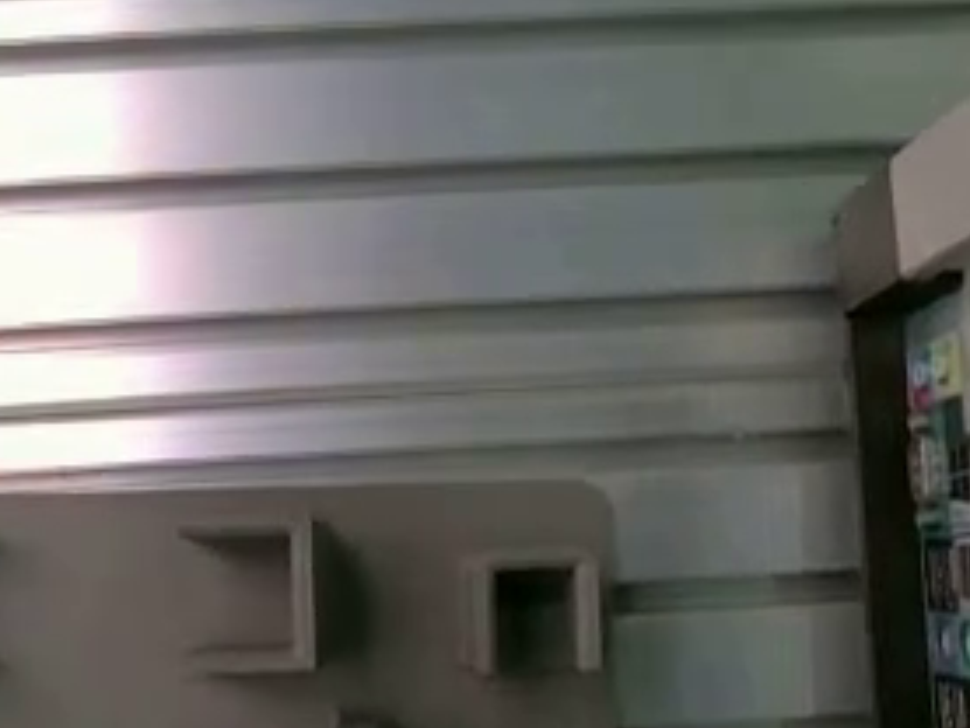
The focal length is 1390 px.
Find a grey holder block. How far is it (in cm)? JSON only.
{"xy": [530, 600], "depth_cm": 36.4}
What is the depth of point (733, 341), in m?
0.39
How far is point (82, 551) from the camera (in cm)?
37.5
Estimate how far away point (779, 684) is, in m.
0.38
